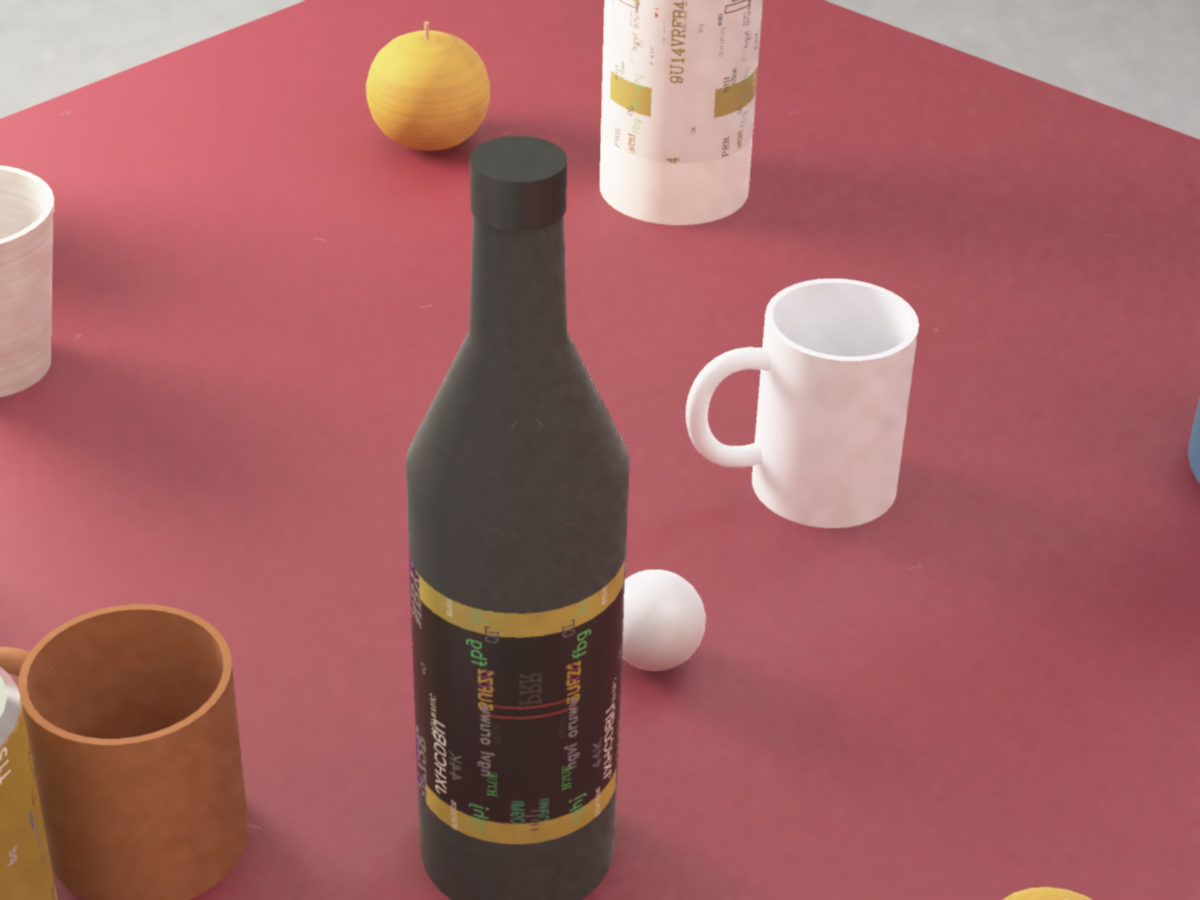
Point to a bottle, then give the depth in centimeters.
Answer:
[517, 566], 70.0 centimeters

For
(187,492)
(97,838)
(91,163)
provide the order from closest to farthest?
(97,838) → (187,492) → (91,163)

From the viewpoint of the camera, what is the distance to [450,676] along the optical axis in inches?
29.07

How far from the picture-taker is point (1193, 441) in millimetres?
1037

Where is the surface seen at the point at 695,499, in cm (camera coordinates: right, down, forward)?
(4.6, 2.4, 101.4)

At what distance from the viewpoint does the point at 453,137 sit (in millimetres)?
1267

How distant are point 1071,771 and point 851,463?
0.596ft

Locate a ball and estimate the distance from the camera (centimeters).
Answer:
(660,620), 88.7 centimeters

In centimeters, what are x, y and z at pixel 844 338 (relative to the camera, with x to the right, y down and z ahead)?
(11.7, -5.3, 101.5)

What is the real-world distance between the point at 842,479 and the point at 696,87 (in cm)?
29.4

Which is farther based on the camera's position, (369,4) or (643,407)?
(369,4)

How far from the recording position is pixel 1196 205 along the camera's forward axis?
4.130ft

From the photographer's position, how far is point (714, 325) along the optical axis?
113.9 centimetres

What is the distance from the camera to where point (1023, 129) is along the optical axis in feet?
4.372

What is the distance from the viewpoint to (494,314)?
672mm

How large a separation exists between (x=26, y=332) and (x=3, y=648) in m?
0.289

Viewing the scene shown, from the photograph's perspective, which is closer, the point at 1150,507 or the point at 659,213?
the point at 1150,507

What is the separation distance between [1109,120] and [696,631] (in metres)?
0.602

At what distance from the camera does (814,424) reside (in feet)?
3.171
